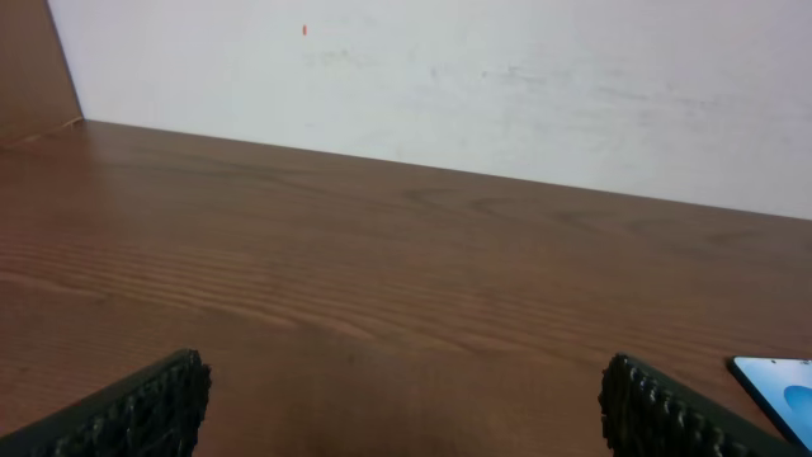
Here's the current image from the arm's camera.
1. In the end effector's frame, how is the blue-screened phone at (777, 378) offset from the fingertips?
Right by 28.3 cm / down by 17.0 cm / forward by 16.1 cm.
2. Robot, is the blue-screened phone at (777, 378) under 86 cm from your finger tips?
Yes.
